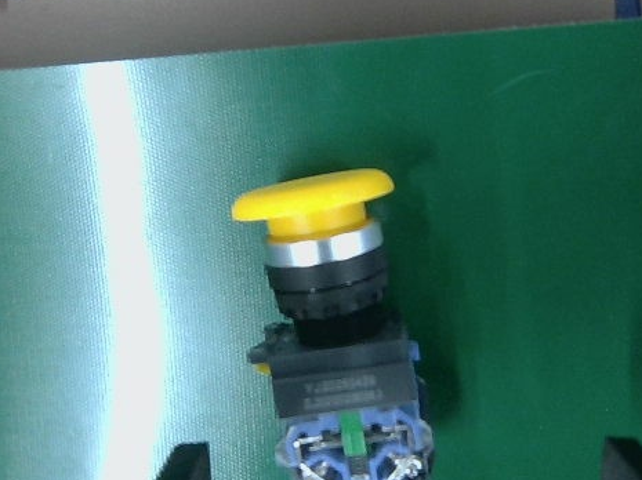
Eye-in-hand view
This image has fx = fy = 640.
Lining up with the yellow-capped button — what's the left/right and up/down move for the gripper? left by 2.0 centimeters, up by 6.2 centimeters
